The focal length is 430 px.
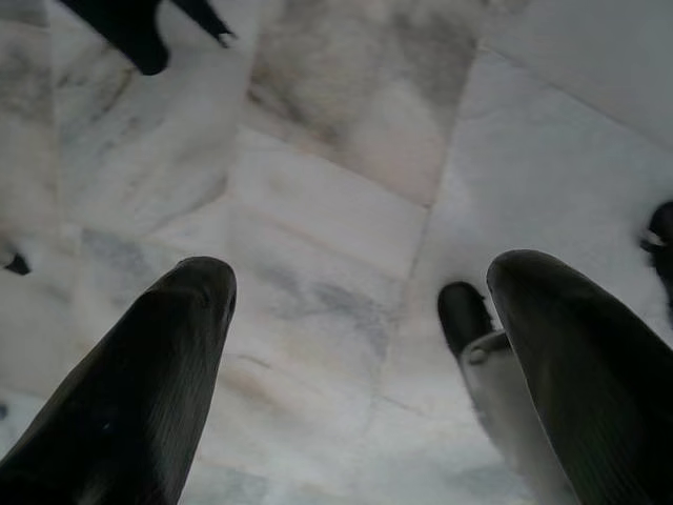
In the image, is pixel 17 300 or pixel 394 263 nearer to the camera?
pixel 394 263

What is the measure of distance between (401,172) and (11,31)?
0.727 meters

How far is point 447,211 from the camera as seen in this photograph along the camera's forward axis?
607mm

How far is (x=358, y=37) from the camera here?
1.966 feet

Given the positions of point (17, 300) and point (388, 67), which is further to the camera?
point (17, 300)

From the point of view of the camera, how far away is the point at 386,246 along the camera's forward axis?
0.628 m

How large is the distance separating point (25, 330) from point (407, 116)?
783 mm

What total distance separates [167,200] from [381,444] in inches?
20.32

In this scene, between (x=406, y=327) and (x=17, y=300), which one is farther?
(x=17, y=300)

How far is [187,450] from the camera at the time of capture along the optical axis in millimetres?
77

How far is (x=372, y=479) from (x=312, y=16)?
28.09 inches

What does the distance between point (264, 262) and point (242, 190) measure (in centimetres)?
11.6

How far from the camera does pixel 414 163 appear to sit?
60.7 centimetres

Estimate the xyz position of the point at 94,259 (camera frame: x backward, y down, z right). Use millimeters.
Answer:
(-722, 8, -421)

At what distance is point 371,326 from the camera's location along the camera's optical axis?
0.647 metres

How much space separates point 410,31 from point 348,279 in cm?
36.4

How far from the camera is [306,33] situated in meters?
0.610

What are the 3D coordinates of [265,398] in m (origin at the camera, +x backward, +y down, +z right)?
(-0.693, 0.235, -0.122)

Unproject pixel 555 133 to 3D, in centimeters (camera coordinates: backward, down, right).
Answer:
(-57.2, -16.5, 29.2)

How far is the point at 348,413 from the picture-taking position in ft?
2.206

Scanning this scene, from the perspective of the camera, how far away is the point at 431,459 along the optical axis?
660 mm
